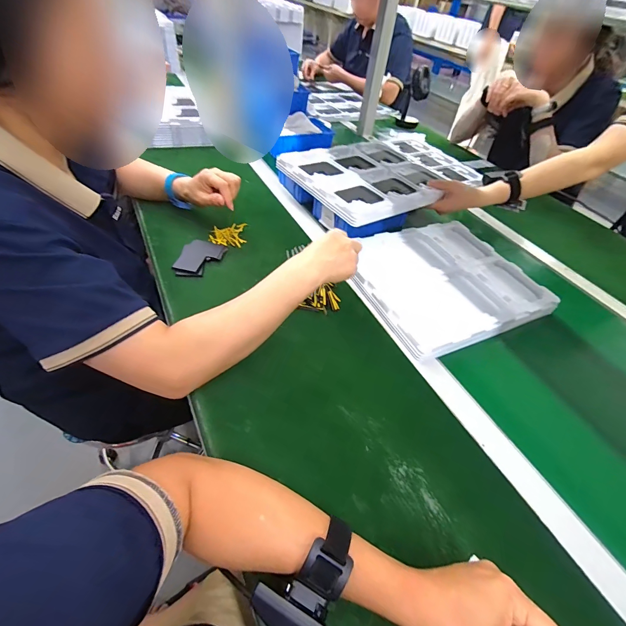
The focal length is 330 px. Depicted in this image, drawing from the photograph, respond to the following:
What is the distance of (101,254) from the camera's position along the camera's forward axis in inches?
17.56

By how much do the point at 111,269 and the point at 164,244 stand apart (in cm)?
23.9

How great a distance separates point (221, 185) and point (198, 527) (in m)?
0.513

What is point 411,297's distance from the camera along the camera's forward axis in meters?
0.551

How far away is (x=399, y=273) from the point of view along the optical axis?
0.588 meters

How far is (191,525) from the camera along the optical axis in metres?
0.262

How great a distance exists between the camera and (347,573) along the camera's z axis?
0.251 m

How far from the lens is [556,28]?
2.984ft

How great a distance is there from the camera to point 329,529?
272 millimetres

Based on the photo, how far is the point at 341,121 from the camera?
1.161 m

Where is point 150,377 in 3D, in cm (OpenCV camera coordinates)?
(-18.1, 7.2, 37.1)

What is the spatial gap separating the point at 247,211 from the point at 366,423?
0.507 m

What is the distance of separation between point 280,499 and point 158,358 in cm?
19.5

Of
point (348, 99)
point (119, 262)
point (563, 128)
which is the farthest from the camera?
point (348, 99)

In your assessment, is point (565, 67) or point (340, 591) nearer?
point (340, 591)

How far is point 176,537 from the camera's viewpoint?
24.5 centimetres

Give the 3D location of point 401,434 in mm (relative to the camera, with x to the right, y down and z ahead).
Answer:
(114, 156, 418)

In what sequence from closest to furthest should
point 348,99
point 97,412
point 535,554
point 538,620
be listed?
point 538,620 < point 535,554 < point 97,412 < point 348,99

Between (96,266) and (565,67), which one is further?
(565,67)

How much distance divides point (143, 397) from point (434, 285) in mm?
554

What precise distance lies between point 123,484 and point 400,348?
382mm

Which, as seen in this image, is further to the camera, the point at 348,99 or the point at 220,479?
the point at 348,99

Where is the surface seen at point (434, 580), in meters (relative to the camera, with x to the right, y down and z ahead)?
(0.094, 0.207, 0.249)
